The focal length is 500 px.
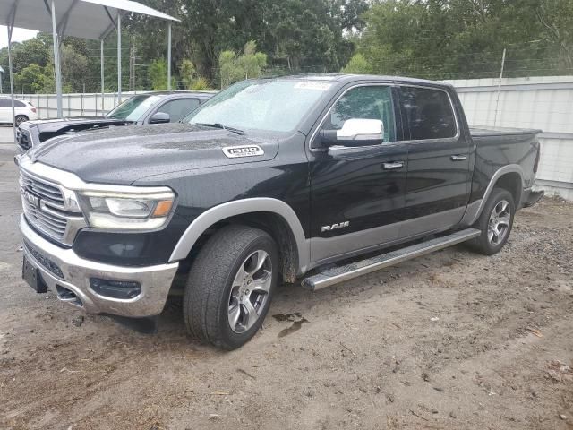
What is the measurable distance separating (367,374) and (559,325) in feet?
6.46

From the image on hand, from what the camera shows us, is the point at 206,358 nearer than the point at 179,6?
Yes

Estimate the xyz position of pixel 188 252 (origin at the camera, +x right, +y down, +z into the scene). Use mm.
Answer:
(-586, 222, 2977)

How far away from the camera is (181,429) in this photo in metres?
2.59

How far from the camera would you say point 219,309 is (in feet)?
10.2

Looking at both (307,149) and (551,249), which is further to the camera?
(551,249)

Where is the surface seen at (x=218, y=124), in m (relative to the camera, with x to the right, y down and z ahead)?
(-0.55, -0.73, 4.03)

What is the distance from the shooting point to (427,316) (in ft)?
13.6

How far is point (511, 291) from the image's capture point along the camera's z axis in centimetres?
482

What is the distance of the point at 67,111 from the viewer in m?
23.9

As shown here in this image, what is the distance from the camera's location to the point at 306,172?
3570mm

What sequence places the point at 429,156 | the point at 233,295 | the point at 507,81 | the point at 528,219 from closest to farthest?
the point at 233,295, the point at 429,156, the point at 528,219, the point at 507,81

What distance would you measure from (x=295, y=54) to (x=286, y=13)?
8.83 feet

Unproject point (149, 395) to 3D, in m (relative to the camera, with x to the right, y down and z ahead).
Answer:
(-0.79, 1.04, 2.86)

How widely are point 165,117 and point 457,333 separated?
4.49 meters

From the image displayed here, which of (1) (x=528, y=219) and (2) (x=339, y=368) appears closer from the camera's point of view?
(2) (x=339, y=368)

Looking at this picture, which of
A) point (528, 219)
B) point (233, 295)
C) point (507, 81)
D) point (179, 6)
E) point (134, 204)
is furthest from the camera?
point (179, 6)

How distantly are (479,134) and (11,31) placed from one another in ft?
42.5

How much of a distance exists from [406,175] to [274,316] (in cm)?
169

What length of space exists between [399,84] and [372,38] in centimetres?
2497

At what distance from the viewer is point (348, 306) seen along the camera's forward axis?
14.0 feet

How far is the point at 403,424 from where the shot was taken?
2721 mm

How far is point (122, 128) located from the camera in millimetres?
3820
